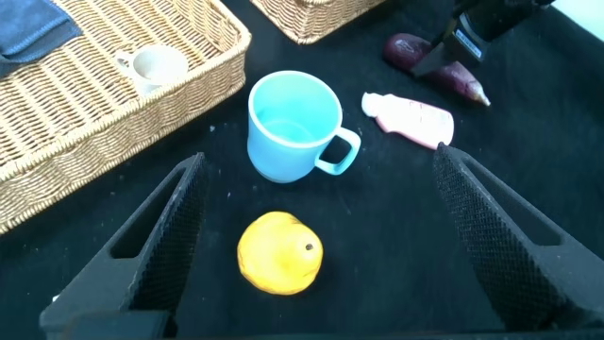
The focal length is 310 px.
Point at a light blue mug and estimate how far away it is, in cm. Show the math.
Pixel: (294, 103)
Edges: (293, 71), (308, 173)
Size in the image = √((308 − 293)² + (173 − 71)²) = 103 px
Physical size ≈ 9.7 cm
Depth = focal length × physical size ÷ size in the image = 310 × 9.7 ÷ 103 = 29.2 cm
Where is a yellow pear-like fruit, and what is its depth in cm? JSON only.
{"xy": [279, 248], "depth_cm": 23.4}
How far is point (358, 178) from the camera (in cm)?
35.0
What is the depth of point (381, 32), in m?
0.472
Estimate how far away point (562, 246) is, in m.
0.076
